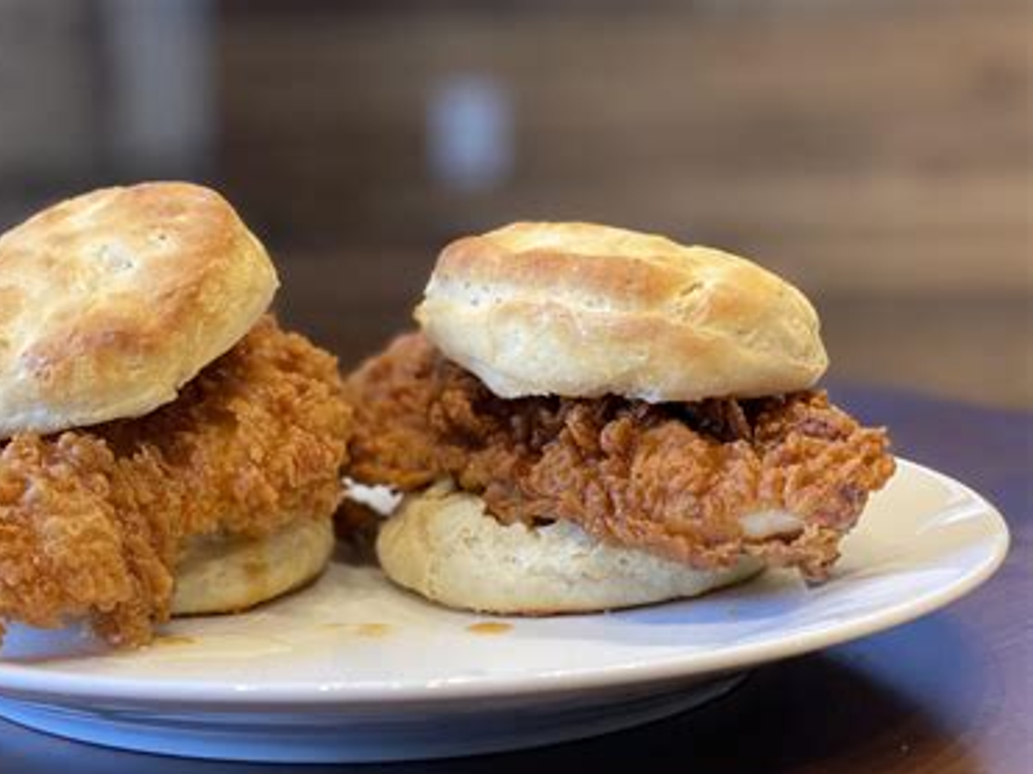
how wide the fried chicken sandwich at (605, 424) is, in cm? Roughly is fine. Digits only.
Answer:
11
Please estimate how far the fried chicken sandwich at (605, 424) lies from the golden brown biscuit top at (616, 316). Report lengths in cm. Roughly is fine. Digits only.
Answer:
3
Please, the length of the golden brown biscuit top at (616, 316), in cm? Roughly is fine. Digits only.
Answer:
8
Could you estimate how far the golden brown biscuit top at (616, 316) is from the camera, in cm? Roughly is fine. Digits only.
Answer:
55
